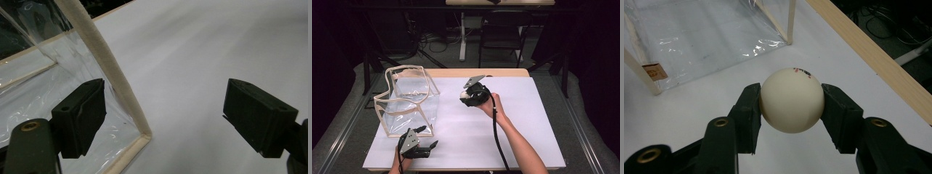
### What distance is the cream ball seen at (791, 99) from the camera at? (Unit: centimeters)
8.1cm

### What distance is the point at (894, 74) from the camera at? (Unit: centimeters)
34.6cm

### What distance is the point at (831, 15) from the camera at? (Unit: centimeters)
41.7cm

### What distance is the point at (745, 49) from the camera at? (Unit: centimeters)
29.8cm

### What distance is the point at (764, 8) from the camera at? (Unit: centimeters)
35.7cm

### What distance is the point at (828, 41) from the camera at? (Unit: centimeters)
34.0cm

